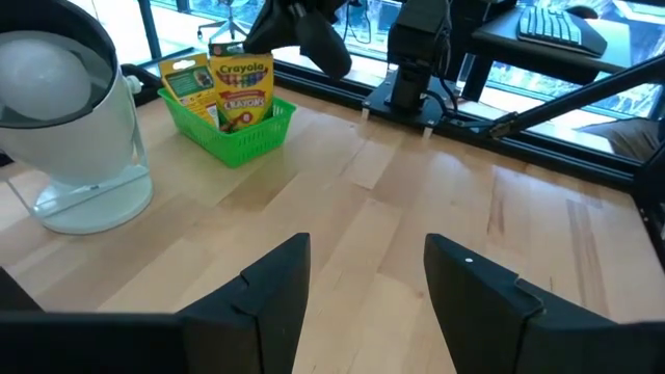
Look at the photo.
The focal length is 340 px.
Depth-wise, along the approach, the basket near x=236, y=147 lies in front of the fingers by 29.4 cm.
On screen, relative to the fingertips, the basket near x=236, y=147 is higher.
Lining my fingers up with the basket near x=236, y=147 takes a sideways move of 12.8 cm to the left.
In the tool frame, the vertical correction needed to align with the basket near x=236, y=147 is 3.2 cm down.
